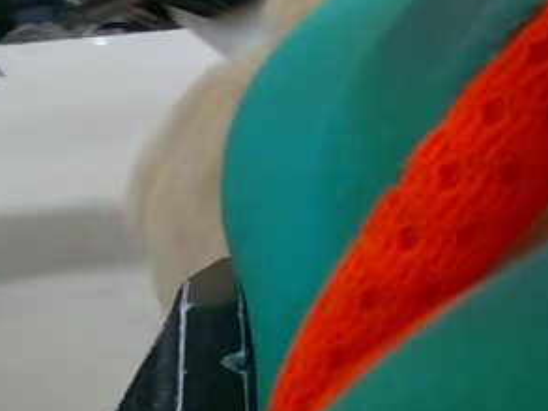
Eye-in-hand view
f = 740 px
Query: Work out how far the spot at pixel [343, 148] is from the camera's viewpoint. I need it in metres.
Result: About 0.067 m
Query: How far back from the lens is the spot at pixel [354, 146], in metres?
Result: About 0.066 m
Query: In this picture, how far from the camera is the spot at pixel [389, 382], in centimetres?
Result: About 5.7 cm
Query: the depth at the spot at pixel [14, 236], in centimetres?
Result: About 41.5 cm
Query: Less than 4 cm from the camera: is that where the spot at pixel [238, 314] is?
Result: Nope
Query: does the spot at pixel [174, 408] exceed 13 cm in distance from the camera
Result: Nope
